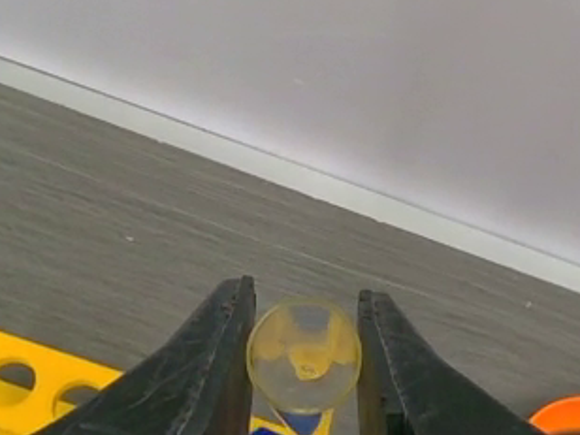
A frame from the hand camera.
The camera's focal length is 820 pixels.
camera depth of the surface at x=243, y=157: 20.9 in
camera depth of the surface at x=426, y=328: 18.8 in
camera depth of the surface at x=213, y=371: 3.9 in
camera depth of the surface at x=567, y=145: 17.4 in
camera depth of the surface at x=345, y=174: 21.0 in
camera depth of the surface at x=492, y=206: 20.0 in
